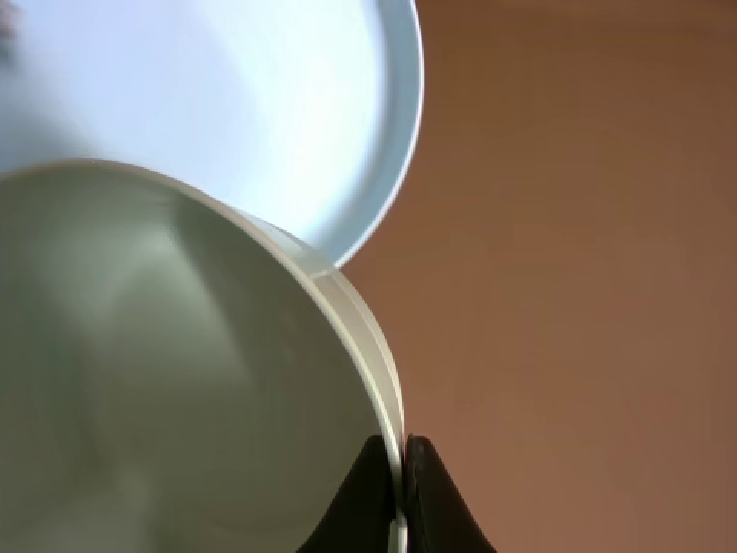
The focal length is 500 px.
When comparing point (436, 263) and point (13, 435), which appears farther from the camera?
point (436, 263)

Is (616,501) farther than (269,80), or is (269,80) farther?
(616,501)

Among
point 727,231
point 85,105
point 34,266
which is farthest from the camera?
point 727,231

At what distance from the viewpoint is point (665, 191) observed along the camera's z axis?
0.465 metres

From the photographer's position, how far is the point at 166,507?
14.6cm

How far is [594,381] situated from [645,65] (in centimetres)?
31.1

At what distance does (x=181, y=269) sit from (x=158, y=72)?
4.27 inches

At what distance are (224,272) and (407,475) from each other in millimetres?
79

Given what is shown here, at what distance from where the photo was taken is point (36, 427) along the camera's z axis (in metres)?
0.136

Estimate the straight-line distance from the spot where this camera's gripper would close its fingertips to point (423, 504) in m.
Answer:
0.031

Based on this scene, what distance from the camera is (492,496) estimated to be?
20.00 inches

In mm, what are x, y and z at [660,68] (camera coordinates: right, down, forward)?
(279, -199, 456)

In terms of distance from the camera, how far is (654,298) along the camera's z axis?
0.474 metres

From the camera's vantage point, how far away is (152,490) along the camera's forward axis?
0.481 ft

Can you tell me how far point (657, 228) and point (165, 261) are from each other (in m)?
0.475

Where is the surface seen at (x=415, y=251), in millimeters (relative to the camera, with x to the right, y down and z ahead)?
(48, -26, 506)

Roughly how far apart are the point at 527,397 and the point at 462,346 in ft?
0.273

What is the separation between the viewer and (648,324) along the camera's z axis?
476 millimetres

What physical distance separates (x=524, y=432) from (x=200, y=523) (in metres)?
0.421

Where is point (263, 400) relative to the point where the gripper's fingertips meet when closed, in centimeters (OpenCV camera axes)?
(-3.4, -0.1, 4.4)

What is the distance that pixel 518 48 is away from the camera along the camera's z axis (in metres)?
0.475

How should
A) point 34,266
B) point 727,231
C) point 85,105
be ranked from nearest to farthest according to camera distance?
1. point 34,266
2. point 85,105
3. point 727,231

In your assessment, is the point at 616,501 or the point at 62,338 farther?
the point at 616,501

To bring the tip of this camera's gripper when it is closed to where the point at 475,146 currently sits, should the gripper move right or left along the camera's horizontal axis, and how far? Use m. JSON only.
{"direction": "right", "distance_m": 0.102}

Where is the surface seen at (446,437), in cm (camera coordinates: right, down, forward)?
(8.1, 16.6, 51.2)

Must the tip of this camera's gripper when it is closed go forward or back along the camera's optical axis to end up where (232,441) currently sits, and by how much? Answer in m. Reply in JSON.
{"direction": "forward", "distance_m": 0.048}

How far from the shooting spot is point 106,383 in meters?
0.144
